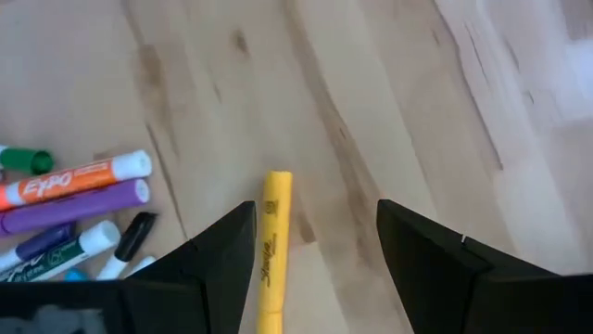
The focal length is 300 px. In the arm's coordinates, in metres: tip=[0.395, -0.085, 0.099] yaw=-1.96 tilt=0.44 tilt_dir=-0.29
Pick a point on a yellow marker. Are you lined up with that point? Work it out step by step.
Yellow marker: pixel (279, 180)
Going straight down, the gripper lands at: (316, 203)
Offset right in the picture ≈ -0.025 m
Offset up in the picture ≈ 0.016 m
Picture right, in the arm's axes = (cos(yaw), sin(yaw)) = (cos(-1.96), sin(-1.96)) = (-0.379, -0.925)
Picture up, in the arm's axes = (-sin(yaw), cos(yaw)) = (0.925, -0.379)
Move = offset right × picture right + offset up × picture up = -0.025 × (-0.379, -0.925) + 0.016 × (0.925, -0.379) = (0.024, 0.017) m
Target = tip + move = (0.395, -0.085) + (0.024, 0.017) = (0.419, -0.068) m
Distance to move = √(0.024² + 0.017²) = 0.029 m
Lined up (within 0.02 m)? 0.029 ≥ 0.02, so no
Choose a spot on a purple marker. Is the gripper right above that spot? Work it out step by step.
Purple marker: pixel (91, 203)
Going straight down, the gripper lands at: (316, 203)
Offset right in the picture ≈ -0.151 m
Offset up in the picture ≈ -0.001 m
Picture right, in the arm's axes = (cos(yaw), sin(yaw)) = (cos(-1.96), sin(-1.96)) = (-0.379, -0.925)
Picture up, in the arm's axes = (-sin(yaw), cos(yaw)) = (0.925, -0.379)
Move = offset right × picture right + offset up × picture up = -0.151 × (-0.379, -0.925) + (-0.001) × (0.925, -0.379) = (0.056, 0.140) m
Target = tip + move = (0.395, -0.085) + (0.056, 0.140) = (0.451, 0.055) m
Distance to move = √(0.056² + 0.140²) = 0.151 m
Lined up (within 0.02 m)? 0.151 ≥ 0.02, so no
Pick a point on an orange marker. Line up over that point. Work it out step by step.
Orange marker: pixel (128, 166)
Going straight down, the gripper lands at: (316, 203)
Offset right in the picture ≈ -0.126 m
Offset up in the picture ≈ 0.024 m
Picture right, in the arm's axes = (cos(yaw), sin(yaw)) = (cos(-1.96), sin(-1.96)) = (-0.379, -0.925)
Picture up, in the arm's axes = (-sin(yaw), cos(yaw)) = (0.925, -0.379)
Move = offset right × picture right + offset up × picture up = -0.126 × (-0.379, -0.925) + 0.024 × (0.925, -0.379) = (0.070, 0.107) m
Target = tip + move = (0.395, -0.085) + (0.070, 0.107) = (0.465, 0.022) m
Distance to move = √(0.070² + 0.107²) = 0.128 m
Lined up to begin with (within 0.02 m)? 0.128 ≥ 0.02, so no
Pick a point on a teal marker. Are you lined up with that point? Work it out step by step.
Teal marker: pixel (31, 161)
Going straight down, the gripper lands at: (316, 203)
Offset right in the picture ≈ -0.193 m
Offset up in the picture ≈ 0.027 m
Picture right, in the arm's axes = (cos(yaw), sin(yaw)) = (cos(-1.96), sin(-1.96)) = (-0.379, -0.925)
Picture up, in the arm's axes = (-sin(yaw), cos(yaw)) = (0.925, -0.379)
Move = offset right × picture right + offset up × picture up = -0.193 × (-0.379, -0.925) + 0.027 × (0.925, -0.379) = (0.098, 0.168) m
Target = tip + move = (0.395, -0.085) + (0.098, 0.168) = (0.493, 0.083) m
Distance to move = √(0.098² + 0.168²) = 0.194 m
Lined up (within 0.02 m)? 0.194 ≥ 0.02, so no
